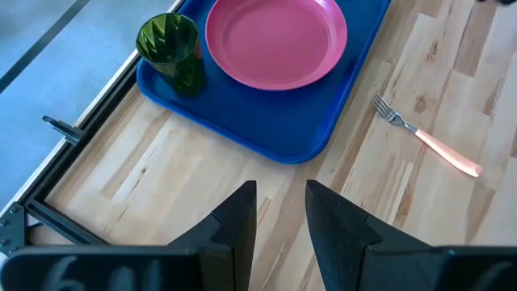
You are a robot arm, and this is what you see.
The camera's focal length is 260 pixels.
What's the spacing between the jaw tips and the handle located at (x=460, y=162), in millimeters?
Approximately 445 millimeters.

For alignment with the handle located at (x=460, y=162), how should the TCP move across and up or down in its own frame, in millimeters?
Right: 315 millimeters and down: 110 millimeters.

